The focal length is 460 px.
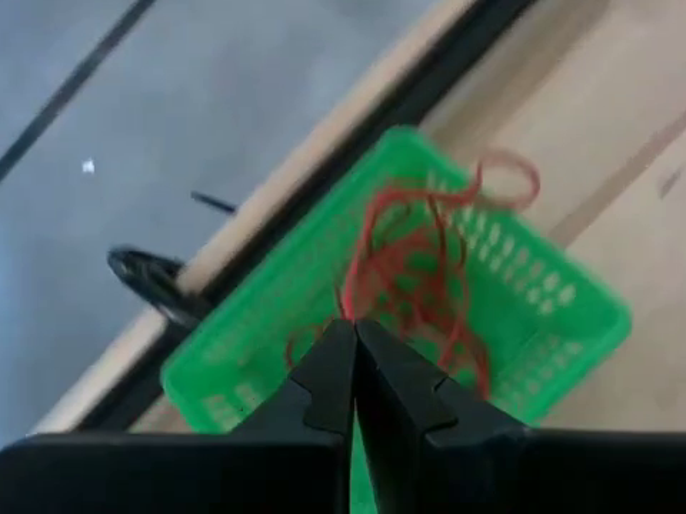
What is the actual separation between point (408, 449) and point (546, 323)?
0.525 ft

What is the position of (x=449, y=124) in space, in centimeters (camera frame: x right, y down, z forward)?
(5.5, -6.9, 24.5)

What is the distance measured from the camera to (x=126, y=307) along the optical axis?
4.178 feet

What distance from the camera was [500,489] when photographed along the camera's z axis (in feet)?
0.135

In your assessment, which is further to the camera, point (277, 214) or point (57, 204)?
point (57, 204)

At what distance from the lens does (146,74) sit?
1.402m

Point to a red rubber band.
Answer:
(405, 264)

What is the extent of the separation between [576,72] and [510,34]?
0.127 feet

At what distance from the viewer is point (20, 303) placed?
1.363 meters

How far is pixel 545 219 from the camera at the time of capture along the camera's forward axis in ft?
0.738

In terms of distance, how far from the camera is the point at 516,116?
237mm

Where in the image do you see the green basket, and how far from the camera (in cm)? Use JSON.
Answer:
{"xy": [526, 279], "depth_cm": 19.4}

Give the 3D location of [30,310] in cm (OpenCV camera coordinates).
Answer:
(-95.6, 16.4, 135.0)

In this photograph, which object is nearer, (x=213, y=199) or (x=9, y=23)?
(x=213, y=199)

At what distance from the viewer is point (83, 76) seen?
4.811 feet

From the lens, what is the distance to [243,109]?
1.299m

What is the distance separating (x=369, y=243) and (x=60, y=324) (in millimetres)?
1401

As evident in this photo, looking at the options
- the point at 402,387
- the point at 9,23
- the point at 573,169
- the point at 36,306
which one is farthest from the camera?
the point at 9,23

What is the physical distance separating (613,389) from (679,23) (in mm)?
174
